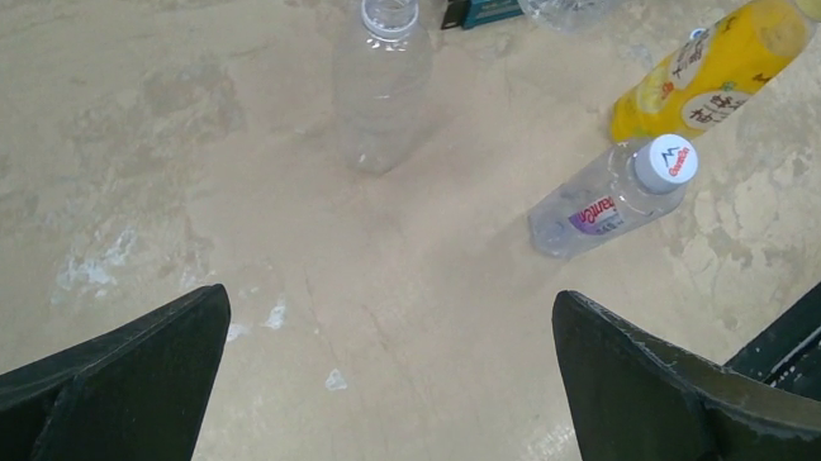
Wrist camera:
Prompt: What is the position of the orange-yellow bottle relative to the gripper's fingertip point, as x, y, z in millimetres with camera axes x right, y down, z forward?
Response: (227, -126, 238)

